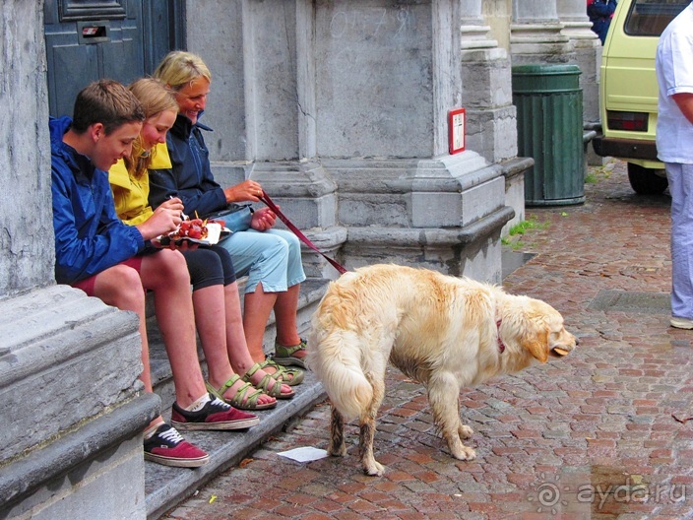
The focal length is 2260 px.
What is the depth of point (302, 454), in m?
9.414
